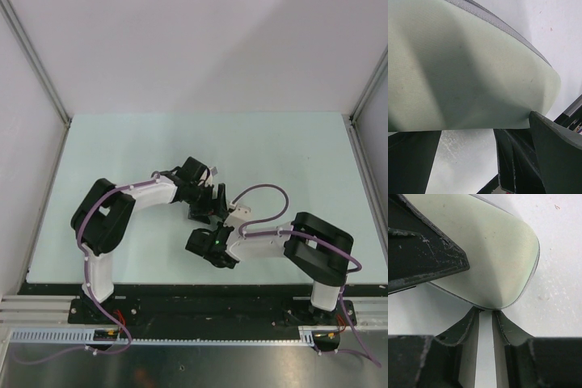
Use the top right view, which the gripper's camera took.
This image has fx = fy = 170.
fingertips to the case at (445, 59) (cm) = 7.8
